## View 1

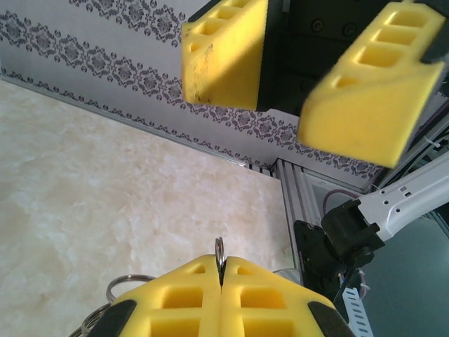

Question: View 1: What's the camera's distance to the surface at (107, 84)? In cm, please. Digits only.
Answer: 64.7

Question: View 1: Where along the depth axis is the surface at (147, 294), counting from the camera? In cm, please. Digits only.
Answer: 6.7

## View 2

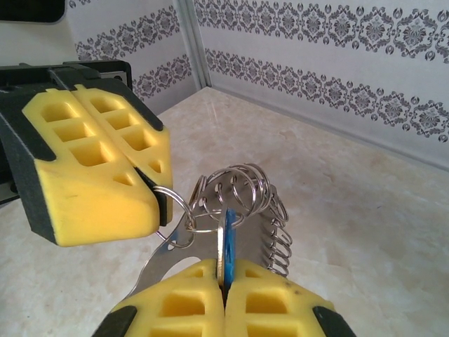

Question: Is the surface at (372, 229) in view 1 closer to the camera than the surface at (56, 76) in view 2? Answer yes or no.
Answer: no

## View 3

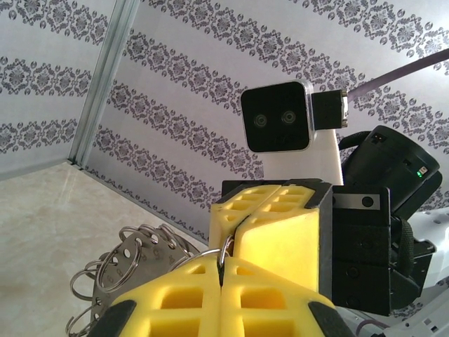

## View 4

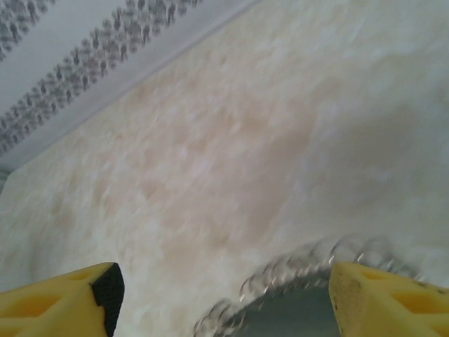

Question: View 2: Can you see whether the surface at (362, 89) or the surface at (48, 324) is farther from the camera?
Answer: surface at (362, 89)

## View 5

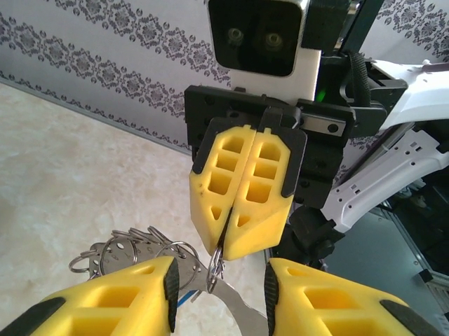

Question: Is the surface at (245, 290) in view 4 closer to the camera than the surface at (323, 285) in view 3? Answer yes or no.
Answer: no

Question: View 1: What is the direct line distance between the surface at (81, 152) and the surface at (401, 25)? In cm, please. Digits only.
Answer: 51.6

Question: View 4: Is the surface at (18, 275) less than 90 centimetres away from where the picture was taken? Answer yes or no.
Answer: yes

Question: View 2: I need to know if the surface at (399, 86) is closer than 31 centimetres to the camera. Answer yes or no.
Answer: no

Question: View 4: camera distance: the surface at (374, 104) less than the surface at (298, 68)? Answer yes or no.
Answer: yes

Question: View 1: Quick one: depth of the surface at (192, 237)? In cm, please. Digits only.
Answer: 46.0

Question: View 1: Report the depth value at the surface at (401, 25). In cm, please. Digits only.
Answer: 9.5

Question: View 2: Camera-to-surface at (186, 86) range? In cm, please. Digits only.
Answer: 88.7

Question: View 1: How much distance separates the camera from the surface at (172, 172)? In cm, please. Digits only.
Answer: 55.5

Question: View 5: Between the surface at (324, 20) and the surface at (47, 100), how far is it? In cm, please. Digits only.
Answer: 65.8

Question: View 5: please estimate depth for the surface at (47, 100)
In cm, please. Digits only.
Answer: 61.0

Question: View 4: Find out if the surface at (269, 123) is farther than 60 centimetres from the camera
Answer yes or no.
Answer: no

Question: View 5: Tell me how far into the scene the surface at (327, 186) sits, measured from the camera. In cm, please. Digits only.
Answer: 17.7

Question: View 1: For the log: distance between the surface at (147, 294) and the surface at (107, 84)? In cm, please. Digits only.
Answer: 67.3

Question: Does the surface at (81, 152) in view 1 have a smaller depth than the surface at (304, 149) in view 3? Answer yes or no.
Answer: no

